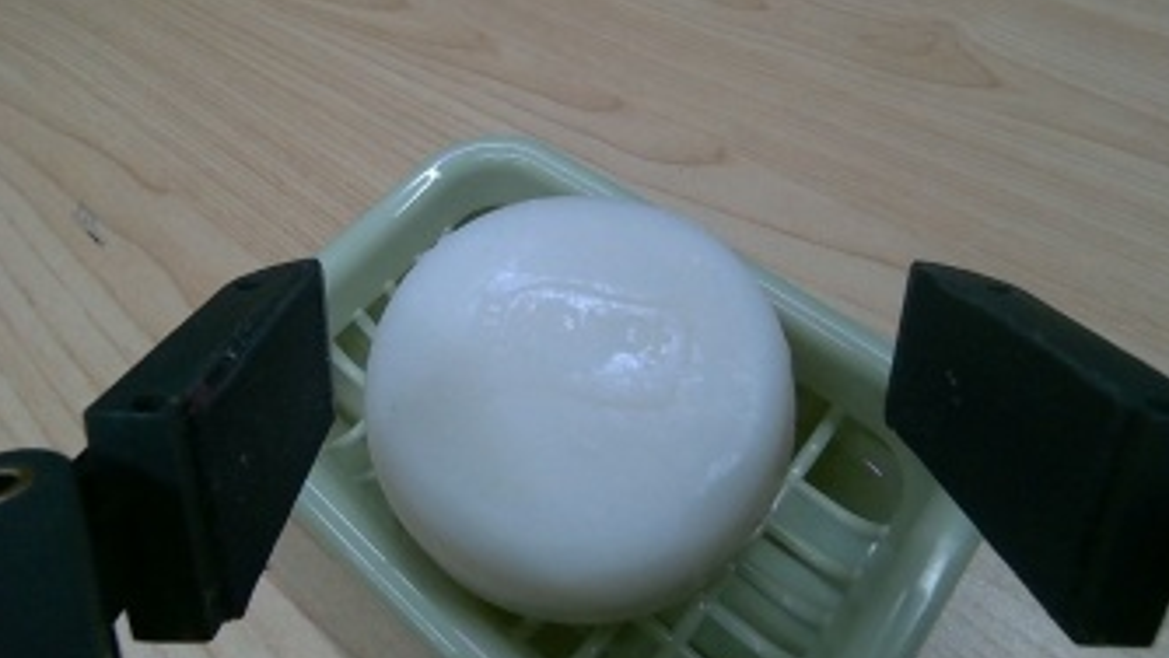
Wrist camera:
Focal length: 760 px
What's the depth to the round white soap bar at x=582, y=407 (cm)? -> 10.7 cm
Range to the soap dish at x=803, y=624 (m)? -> 0.117 m
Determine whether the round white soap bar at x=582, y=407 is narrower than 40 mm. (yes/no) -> no
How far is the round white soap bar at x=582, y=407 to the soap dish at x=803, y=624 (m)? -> 0.051 m
